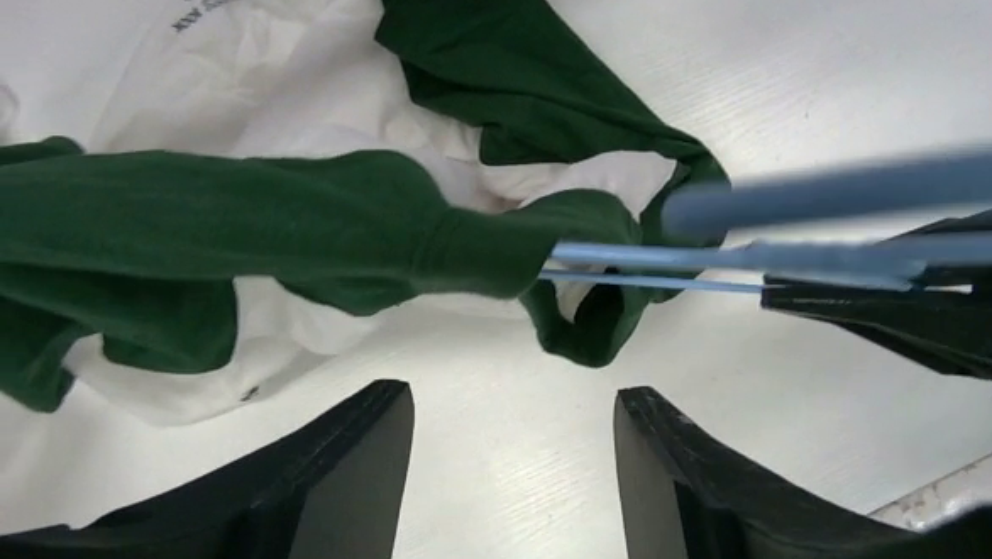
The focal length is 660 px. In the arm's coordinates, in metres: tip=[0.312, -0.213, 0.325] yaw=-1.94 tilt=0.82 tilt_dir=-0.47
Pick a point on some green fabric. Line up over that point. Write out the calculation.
Green fabric: at (307, 227)
Going straight down, the gripper lands at: (479, 315)
Error right in the picture ≈ -0.057 m
Error up in the picture ≈ 0.040 m
Picture right, in the arm's axes = (cos(yaw), sin(yaw)) = (cos(-1.94), sin(-1.94)) = (-0.361, -0.933)
Picture up, in the arm's axes = (-sin(yaw), cos(yaw)) = (0.933, -0.361)
Move = error right × picture right + error up × picture up = -0.057 × (-0.361, -0.933) + 0.040 × (0.933, -0.361) = (0.058, 0.039) m
Goal = tip + move = (0.312, -0.213) + (0.058, 0.039) = (0.370, -0.174) m
Length of the move = √(0.058² + 0.039²) = 0.070 m
Already lined up (within 0.02 m)? 0.070 ≥ 0.02, so no
